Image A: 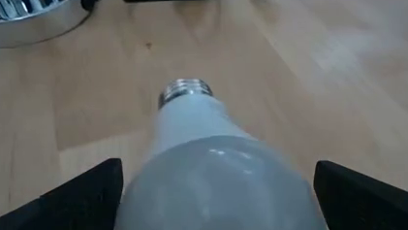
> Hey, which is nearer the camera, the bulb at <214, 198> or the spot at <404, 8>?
the bulb at <214, 198>
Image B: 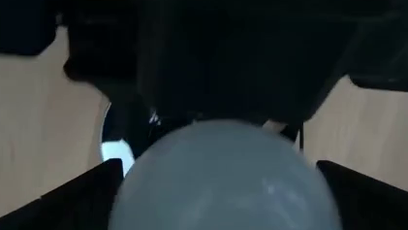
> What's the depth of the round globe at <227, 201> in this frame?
8 centimeters
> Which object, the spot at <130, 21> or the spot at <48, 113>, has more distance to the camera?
the spot at <48, 113>
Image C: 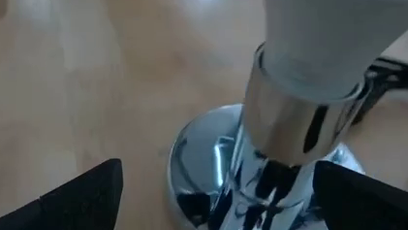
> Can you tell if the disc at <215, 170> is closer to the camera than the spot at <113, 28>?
yes
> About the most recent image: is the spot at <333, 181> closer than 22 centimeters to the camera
yes
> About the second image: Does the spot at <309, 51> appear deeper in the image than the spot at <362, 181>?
no
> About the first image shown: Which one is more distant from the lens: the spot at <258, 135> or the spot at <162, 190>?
the spot at <258, 135>
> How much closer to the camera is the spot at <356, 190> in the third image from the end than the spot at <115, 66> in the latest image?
15 centimeters
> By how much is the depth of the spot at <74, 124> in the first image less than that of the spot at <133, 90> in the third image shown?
6 centimeters
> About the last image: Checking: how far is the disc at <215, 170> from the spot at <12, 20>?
23 centimeters
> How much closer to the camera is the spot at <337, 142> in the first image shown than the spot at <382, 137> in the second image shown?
19 centimeters
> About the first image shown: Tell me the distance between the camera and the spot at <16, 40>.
18 centimeters
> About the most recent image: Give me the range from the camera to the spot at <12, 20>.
26 centimeters
